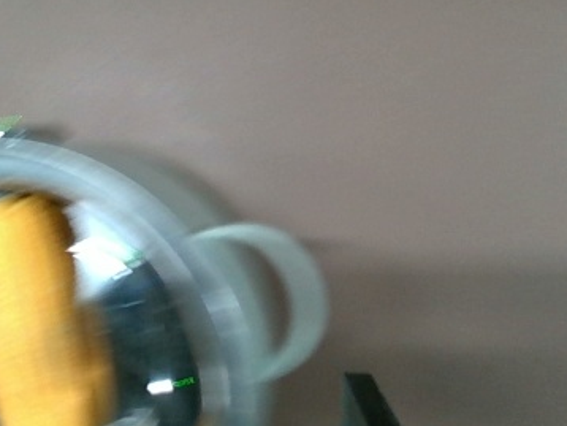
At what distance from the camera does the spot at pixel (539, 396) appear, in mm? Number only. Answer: 396
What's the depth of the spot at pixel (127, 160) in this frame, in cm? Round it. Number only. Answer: 39
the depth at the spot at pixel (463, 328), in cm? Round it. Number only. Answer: 39
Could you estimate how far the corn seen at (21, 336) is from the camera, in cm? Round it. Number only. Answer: 29
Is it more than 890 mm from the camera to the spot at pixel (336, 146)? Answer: No.
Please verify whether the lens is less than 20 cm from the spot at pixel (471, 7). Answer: No.
